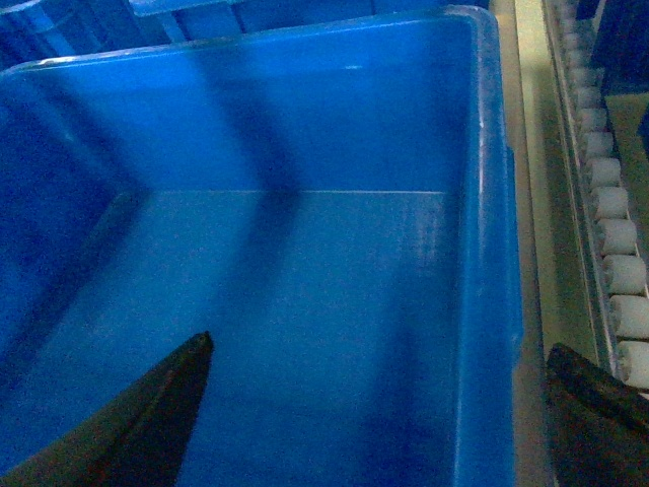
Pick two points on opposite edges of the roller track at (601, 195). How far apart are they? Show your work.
Real size: about 5.1 cm
Endpoints: (571, 200), (626, 191)
Size in the image = sqrt((626 - 571)^2 + (200 - 191)^2) = 56 px
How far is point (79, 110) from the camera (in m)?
0.385
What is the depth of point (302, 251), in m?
0.371
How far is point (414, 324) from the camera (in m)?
0.310
